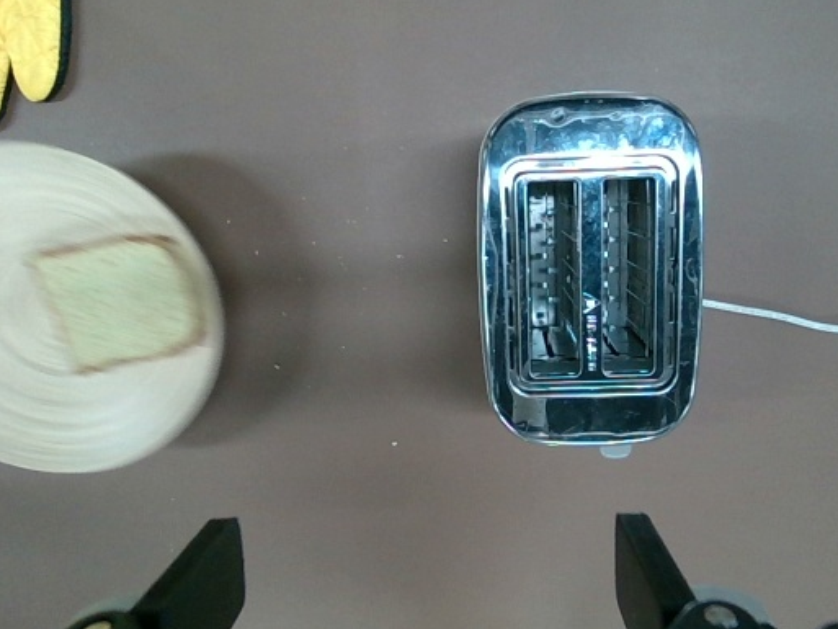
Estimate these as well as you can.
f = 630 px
Does the toaster lie on the left-hand or right-hand side of the gripper? Reply in plain English. Relative to the gripper, the toaster is on the right.
How much farther forward along the approach axis is the toaster than the fingertips? A rough figure will do. Reply in plain English. Along the gripper's pointing direction, the toaster lies ahead of the fingertips by 283 mm.
